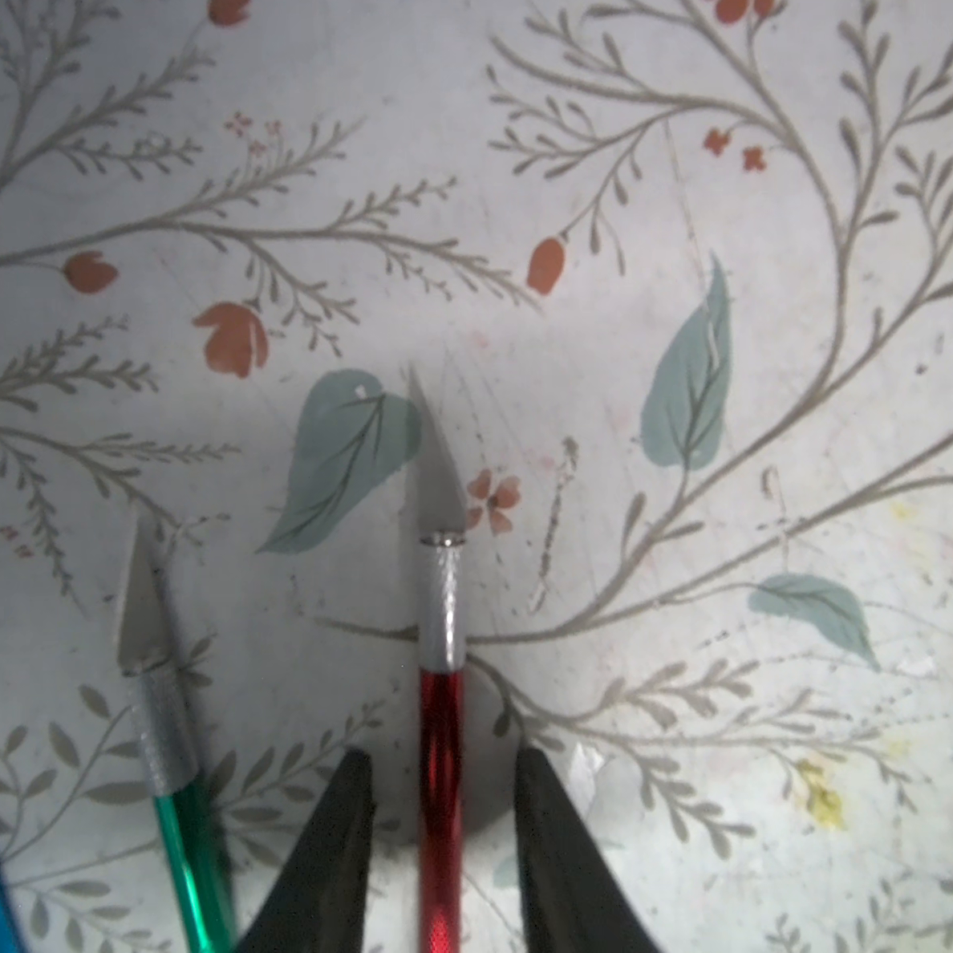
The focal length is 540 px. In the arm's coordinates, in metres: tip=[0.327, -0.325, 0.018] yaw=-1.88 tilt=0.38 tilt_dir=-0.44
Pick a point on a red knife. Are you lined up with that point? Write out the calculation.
Red knife: pixel (439, 814)
Going straight down, the gripper lands at: (439, 776)
Error right in the picture ≈ 0.000 m
Error up in the picture ≈ -0.005 m
Picture right, in the arm's axes = (cos(yaw), sin(yaw)) = (cos(-1.88), sin(-1.88)) = (-0.304, -0.953)
Picture up, in the arm's axes = (-sin(yaw), cos(yaw)) = (0.953, -0.304)
Move = error right × picture right + error up × picture up = 0.000 × (-0.304, -0.953) + (-0.005) × (0.953, -0.304) = (-0.005, 0.002) m
Goal = tip + move = (0.327, -0.325) + (-0.005, 0.002) = (0.322, -0.323) m
Length of the move = √((-0.005)² + 0.002²) = 0.005 m
Lined up (within 0.02 m)? 0.005 < 0.02, so yes
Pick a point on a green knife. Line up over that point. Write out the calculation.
Green knife: pixel (186, 833)
Going straight down, the gripper lands at: (439, 776)
Error right in the picture ≈ -0.043 m
Error up in the picture ≈ -0.006 m
Picture right, in the arm's axes = (cos(yaw), sin(yaw)) = (cos(-1.88), sin(-1.88)) = (-0.304, -0.953)
Picture up, in the arm's axes = (-sin(yaw), cos(yaw)) = (0.953, -0.304)
Move = error right × picture right + error up × picture up = -0.043 × (-0.304, -0.953) + (-0.006) × (0.953, -0.304) = (0.007, 0.043) m
Goal = tip + move = (0.327, -0.325) + (0.007, 0.043) = (0.334, -0.282) m
Length of the move = √(0.007² + 0.043²) = 0.044 m
Lined up to begin with (within 0.02 m)? 0.044 ≥ 0.02, so no
